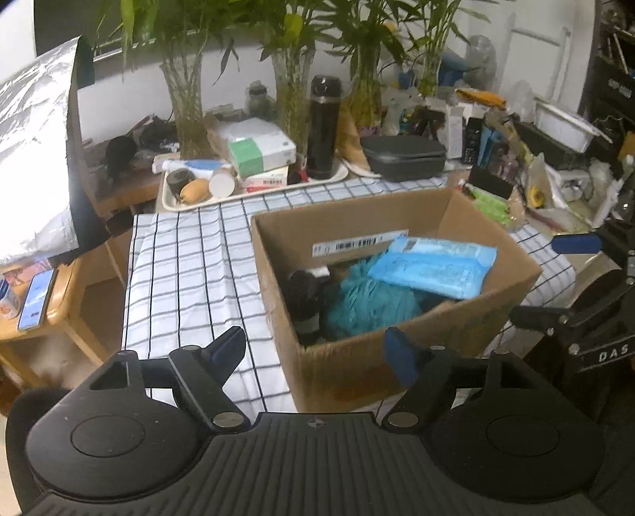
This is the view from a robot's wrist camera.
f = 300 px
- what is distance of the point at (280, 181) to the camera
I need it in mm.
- The camera is 631 mm from the point at (280, 181).
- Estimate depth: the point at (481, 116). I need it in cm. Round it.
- It's 67 cm away.
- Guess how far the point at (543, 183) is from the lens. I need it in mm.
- 571 mm from the camera.
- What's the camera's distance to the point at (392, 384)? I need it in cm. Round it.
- The camera is 27 cm from the point at (392, 384).
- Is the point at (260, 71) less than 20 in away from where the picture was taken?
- no
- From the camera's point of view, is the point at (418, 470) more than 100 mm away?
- no
